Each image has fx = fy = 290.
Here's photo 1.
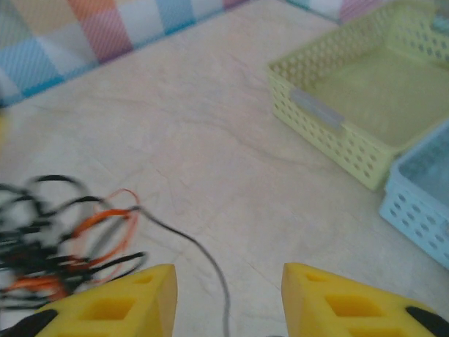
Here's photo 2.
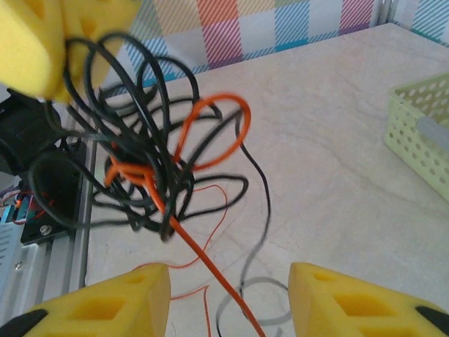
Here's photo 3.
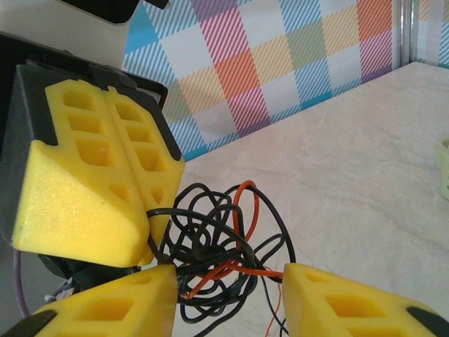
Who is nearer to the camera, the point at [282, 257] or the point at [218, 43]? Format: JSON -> {"estimate": "point at [282, 257]"}
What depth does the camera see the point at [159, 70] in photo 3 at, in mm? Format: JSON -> {"estimate_mm": 604}
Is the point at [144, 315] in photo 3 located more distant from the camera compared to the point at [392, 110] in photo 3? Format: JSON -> {"estimate": false}
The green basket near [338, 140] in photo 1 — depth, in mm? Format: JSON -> {"estimate_mm": 340}
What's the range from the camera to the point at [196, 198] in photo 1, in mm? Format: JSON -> {"estimate_mm": 370}
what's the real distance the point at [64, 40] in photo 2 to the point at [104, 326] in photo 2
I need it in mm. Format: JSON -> {"estimate_mm": 64}
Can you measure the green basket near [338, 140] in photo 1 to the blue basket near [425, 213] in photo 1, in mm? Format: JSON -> {"estimate_mm": 120}
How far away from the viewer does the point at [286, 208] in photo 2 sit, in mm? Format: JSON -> {"estimate_mm": 356}
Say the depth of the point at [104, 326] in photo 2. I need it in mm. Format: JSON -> {"estimate_mm": 59}
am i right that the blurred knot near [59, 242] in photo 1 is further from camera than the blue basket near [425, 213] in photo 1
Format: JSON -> {"estimate": true}
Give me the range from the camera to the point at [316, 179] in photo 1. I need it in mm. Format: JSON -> {"estimate_mm": 363}
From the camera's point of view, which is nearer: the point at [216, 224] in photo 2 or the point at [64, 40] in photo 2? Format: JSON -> {"estimate": "point at [64, 40] in photo 2"}
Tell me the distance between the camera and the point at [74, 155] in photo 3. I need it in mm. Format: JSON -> {"estimate_mm": 76}
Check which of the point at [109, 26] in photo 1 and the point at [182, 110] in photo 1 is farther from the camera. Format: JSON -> {"estimate": "point at [109, 26] in photo 1"}
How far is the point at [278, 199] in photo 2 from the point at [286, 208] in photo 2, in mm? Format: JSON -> {"estimate_mm": 17}
